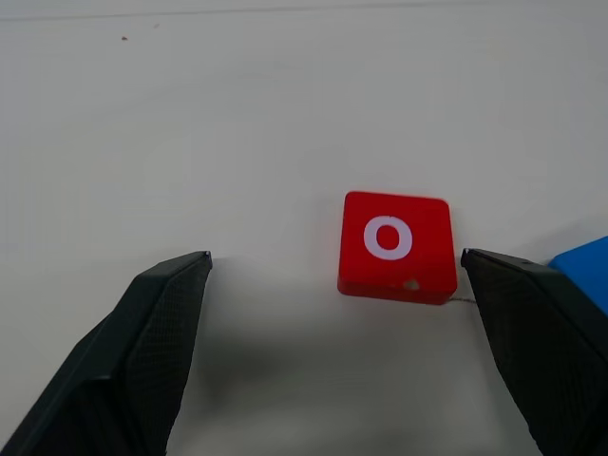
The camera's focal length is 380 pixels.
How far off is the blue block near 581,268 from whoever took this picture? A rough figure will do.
approximately 10 centimeters
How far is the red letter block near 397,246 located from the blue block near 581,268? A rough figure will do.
approximately 5 centimeters
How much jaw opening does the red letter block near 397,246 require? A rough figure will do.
approximately 3 centimeters
